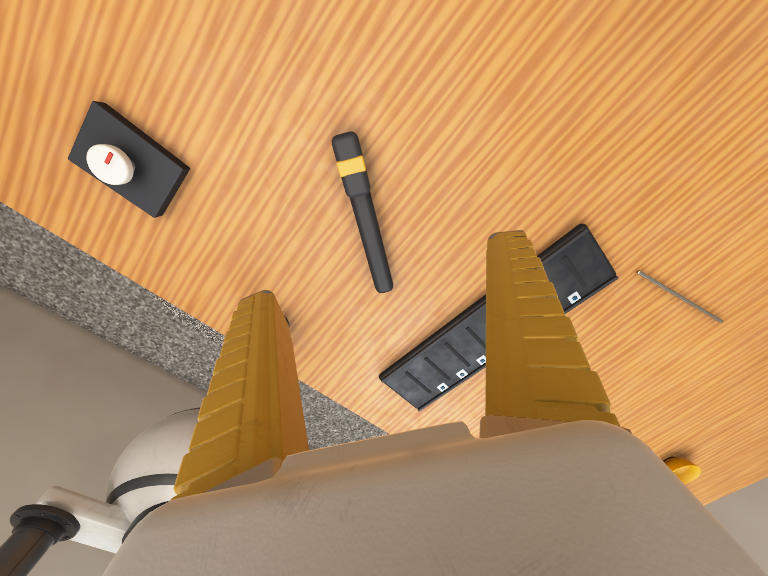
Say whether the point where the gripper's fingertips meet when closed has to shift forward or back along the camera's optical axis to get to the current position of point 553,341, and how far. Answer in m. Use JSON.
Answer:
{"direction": "back", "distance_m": 0.094}

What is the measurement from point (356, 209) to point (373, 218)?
0.031 m

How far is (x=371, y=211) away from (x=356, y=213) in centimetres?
2.5

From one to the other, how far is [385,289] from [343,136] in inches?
10.03

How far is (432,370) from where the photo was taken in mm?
628

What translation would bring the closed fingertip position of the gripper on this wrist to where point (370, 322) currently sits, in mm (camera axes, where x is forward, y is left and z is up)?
(423, 26, -73)

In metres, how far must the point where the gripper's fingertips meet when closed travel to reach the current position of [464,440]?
0.123

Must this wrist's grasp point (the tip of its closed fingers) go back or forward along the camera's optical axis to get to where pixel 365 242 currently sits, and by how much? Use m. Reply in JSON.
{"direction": "forward", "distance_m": 0.322}

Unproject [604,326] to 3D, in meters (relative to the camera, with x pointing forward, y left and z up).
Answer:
(0.617, -0.469, -0.082)

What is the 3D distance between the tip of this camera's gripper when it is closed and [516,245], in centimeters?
7.3

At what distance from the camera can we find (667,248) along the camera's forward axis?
1.786 feet

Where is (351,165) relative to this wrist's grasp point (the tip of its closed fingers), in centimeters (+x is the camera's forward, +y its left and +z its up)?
(25.7, 4.7, 17.8)

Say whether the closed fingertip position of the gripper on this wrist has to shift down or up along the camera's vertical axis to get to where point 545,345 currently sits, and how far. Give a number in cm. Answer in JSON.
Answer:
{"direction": "down", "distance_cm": 1.7}

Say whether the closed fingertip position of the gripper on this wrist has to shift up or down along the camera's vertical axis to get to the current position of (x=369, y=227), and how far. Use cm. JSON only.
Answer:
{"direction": "up", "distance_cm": 9.7}

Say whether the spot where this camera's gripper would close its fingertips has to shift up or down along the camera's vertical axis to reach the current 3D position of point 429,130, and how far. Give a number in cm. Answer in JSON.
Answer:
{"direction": "up", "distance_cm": 24.0}

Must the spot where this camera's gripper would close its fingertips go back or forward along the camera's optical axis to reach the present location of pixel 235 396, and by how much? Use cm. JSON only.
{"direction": "back", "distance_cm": 8.2}

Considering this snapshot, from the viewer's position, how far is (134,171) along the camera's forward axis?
17.12 inches

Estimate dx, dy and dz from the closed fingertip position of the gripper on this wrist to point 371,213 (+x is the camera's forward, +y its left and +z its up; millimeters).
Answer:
(302, 19, 118)

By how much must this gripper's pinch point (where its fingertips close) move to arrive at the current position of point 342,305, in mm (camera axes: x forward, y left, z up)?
(403, 81, -37)

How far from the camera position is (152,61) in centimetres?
39.7
